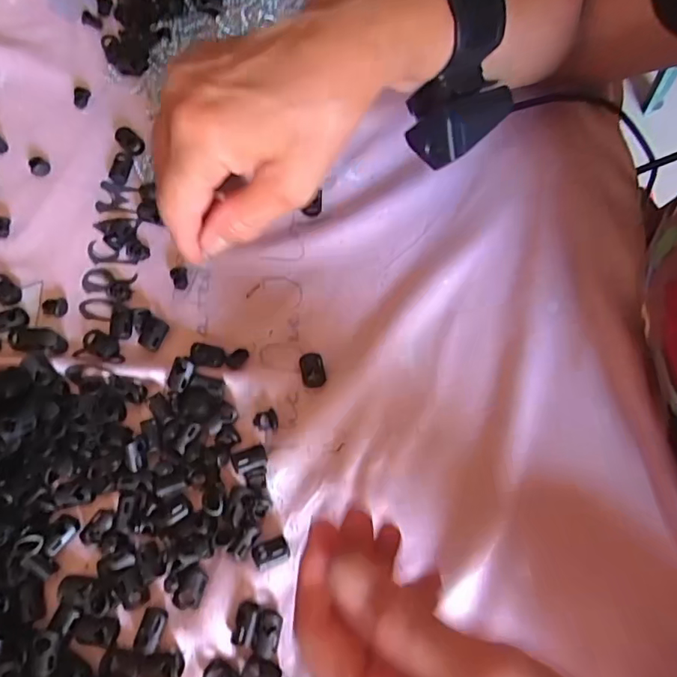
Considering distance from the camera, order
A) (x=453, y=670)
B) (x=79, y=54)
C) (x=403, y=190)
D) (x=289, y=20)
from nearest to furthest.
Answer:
(x=453, y=670), (x=289, y=20), (x=403, y=190), (x=79, y=54)

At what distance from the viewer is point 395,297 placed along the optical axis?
1.060ft

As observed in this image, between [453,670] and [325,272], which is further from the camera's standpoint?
[325,272]

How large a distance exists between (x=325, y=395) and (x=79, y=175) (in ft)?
0.770

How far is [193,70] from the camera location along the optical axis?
214 mm

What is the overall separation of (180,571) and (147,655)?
42mm

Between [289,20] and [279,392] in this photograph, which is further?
[279,392]

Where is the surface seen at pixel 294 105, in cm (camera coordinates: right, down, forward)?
(-1.9, -10.0, 21.5)

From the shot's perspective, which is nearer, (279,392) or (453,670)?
(453,670)

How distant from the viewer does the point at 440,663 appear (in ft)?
0.538

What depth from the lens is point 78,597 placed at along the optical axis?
269 mm

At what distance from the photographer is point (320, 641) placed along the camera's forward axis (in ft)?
0.604

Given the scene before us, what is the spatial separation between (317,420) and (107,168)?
9.01 inches

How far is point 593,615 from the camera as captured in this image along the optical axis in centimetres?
27.4

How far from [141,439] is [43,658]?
0.373 ft

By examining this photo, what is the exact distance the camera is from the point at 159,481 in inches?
11.22

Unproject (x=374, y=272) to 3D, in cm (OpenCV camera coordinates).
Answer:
(2.3, -4.3, 33.1)

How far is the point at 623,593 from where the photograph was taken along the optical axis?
280 millimetres

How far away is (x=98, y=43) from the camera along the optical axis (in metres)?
0.380

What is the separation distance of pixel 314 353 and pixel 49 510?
0.173m

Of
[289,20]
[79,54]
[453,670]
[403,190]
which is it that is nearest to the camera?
[453,670]

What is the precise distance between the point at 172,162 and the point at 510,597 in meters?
0.277

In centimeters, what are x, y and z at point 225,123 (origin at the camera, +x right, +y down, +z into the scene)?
(-4.7, -8.9, 20.8)
